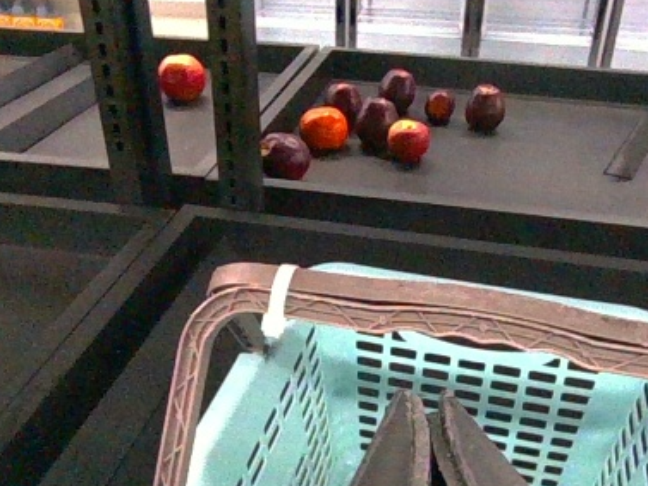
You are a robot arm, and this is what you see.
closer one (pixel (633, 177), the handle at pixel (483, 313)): the handle at pixel (483, 313)
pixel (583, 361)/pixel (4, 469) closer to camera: pixel (583, 361)
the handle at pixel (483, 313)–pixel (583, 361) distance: 4.8 cm
